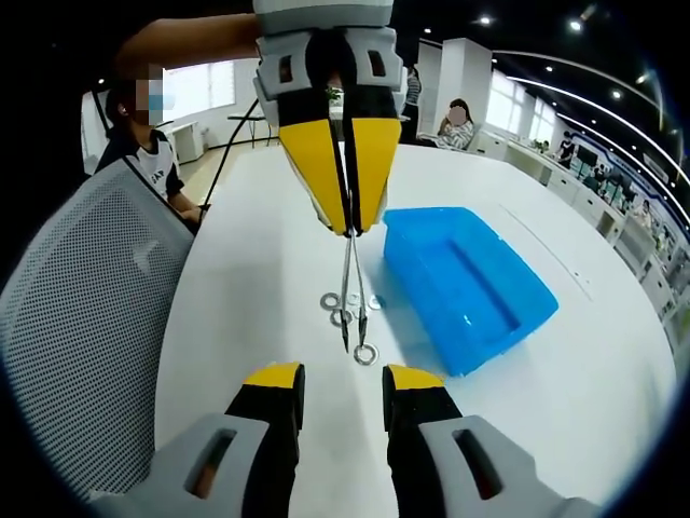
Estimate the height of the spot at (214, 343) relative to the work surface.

0.000 m

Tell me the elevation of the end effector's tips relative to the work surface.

0.033 m

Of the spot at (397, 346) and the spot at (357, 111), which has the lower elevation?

the spot at (397, 346)

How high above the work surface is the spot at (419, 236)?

0.020 m

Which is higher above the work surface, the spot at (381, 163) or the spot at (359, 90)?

the spot at (359, 90)

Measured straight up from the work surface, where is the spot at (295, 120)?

0.152 m

